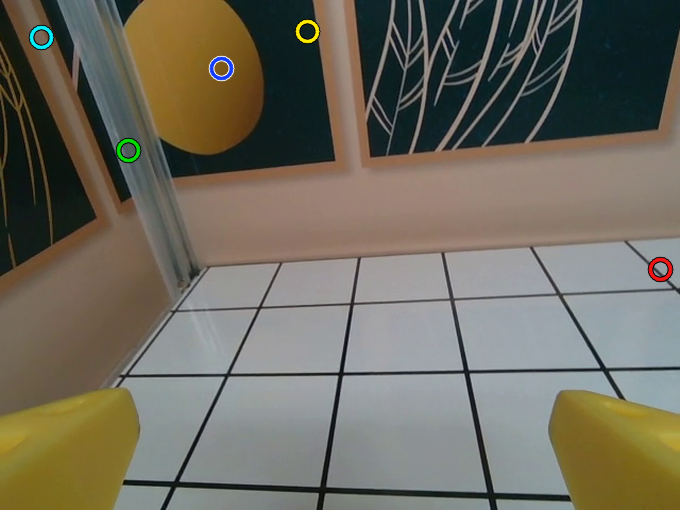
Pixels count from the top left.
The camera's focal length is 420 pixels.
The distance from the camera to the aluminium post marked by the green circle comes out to 49.8 cm.
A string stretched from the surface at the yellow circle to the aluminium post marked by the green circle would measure 25.1 cm.
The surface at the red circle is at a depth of 41.1 cm.
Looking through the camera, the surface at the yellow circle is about 44.3 cm away.
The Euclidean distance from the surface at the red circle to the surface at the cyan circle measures 64.5 cm.
